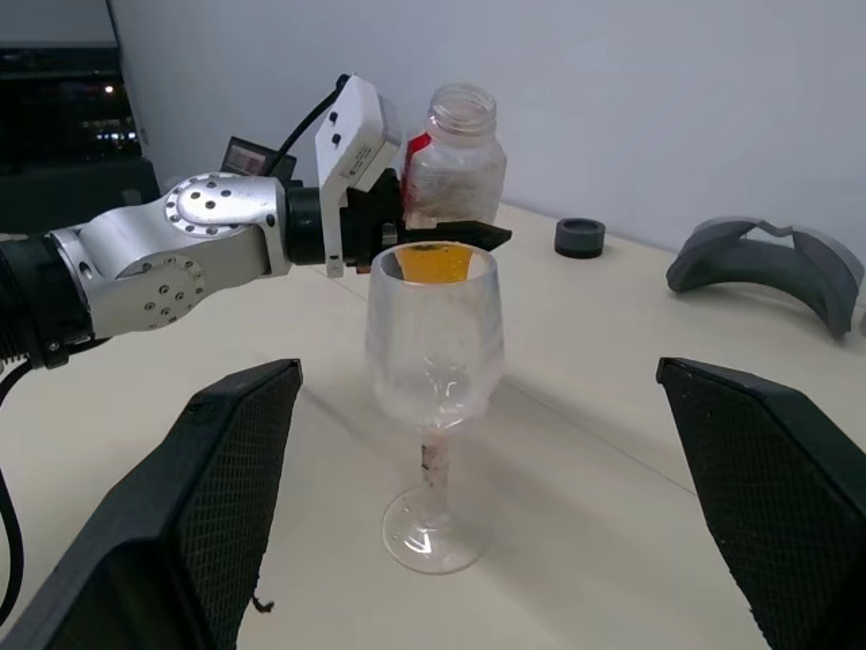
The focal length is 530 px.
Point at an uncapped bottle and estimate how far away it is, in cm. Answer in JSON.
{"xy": [459, 161], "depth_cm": 29.4}
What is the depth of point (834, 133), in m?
0.511
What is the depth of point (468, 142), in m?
0.292
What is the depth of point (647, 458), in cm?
36.2
